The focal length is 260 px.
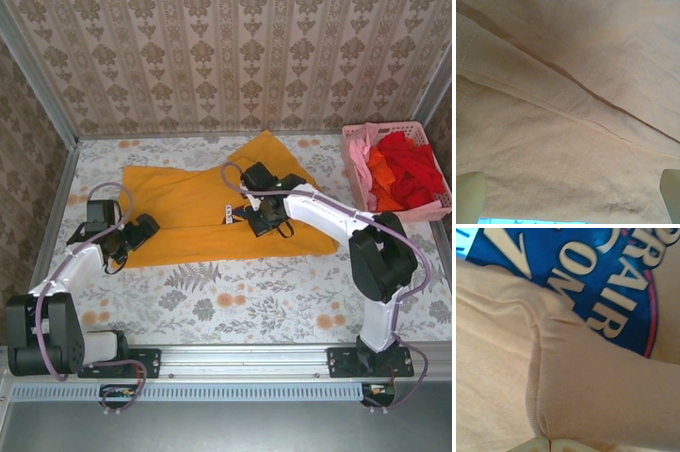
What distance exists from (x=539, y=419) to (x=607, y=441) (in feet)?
0.11

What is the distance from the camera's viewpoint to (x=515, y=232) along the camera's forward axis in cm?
15.3

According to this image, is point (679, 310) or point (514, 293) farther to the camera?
point (679, 310)

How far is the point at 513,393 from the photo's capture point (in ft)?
0.53

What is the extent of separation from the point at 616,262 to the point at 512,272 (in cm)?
6.4

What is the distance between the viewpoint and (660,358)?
172 mm

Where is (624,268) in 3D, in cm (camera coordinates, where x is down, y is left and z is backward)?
(-4.4, -3.4, -16.3)

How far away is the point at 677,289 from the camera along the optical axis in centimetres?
16.9

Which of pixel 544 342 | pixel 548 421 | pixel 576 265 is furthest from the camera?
pixel 576 265

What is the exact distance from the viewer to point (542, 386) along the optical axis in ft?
0.41

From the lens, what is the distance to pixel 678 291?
0.554 feet

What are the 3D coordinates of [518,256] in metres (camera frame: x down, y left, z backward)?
(-0.051, 0.030, -0.154)

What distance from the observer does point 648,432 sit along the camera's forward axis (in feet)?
0.41

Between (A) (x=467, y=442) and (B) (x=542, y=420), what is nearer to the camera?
(B) (x=542, y=420)

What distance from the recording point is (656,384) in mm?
136

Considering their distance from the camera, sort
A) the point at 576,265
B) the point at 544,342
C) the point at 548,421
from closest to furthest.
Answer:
1. the point at 548,421
2. the point at 544,342
3. the point at 576,265

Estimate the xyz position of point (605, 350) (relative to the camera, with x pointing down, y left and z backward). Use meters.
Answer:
(0.006, -0.020, -0.143)

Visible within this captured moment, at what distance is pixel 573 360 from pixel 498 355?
0.05m

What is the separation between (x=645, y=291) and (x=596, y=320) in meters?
0.04

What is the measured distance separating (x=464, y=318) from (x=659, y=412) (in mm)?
120

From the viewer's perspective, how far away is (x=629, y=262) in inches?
6.43

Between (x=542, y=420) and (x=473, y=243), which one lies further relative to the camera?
(x=473, y=243)

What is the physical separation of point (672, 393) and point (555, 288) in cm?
8.9
